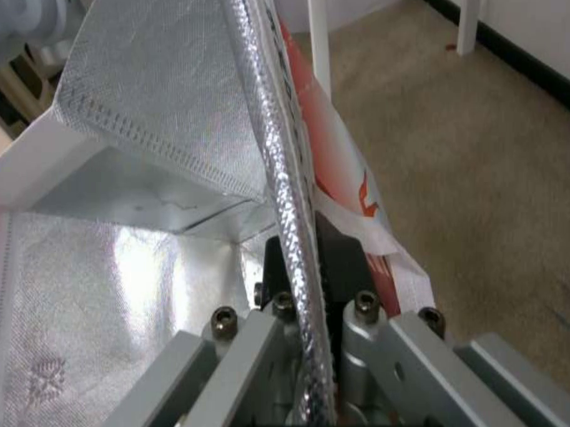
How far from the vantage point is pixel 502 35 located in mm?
959

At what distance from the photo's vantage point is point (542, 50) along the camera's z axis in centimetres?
84.9

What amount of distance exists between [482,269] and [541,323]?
11.9 centimetres

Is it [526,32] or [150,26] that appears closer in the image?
[150,26]

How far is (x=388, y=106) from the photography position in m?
1.006

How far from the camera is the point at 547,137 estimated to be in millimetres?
786

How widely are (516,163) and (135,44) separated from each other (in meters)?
0.912

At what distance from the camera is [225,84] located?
15.5 cm

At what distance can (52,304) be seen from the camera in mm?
190

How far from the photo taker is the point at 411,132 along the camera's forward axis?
92.0 cm

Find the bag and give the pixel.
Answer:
[138,280]

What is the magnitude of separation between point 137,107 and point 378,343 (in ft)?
0.436

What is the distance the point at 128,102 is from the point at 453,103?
3.314 ft

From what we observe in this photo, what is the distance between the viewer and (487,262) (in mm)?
658

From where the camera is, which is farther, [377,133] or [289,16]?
[289,16]

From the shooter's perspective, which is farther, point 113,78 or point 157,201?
point 157,201

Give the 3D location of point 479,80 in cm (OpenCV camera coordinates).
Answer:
(61.3, -31.6, 95.5)

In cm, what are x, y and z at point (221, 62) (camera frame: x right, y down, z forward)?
(-3.1, -5.6, 15.0)
